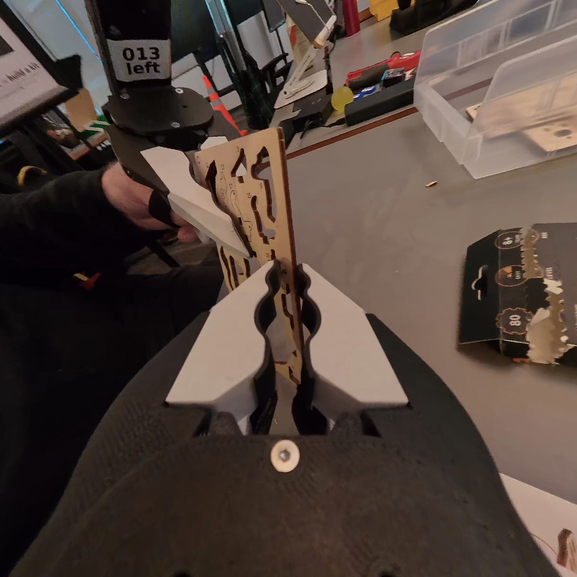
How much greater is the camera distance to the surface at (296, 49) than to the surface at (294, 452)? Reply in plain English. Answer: 850 mm.
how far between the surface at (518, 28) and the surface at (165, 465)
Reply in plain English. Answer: It's about 537 mm.
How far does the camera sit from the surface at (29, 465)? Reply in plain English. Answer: 154 mm from the camera.
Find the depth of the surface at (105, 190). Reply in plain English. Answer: I'd say 251 mm.
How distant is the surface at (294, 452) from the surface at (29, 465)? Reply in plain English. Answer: I get 210 mm.
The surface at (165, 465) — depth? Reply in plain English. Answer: 48 mm.
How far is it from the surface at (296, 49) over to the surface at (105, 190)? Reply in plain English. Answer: It comes to 1045 mm.
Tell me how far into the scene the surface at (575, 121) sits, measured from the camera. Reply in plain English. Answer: About 244 mm from the camera.
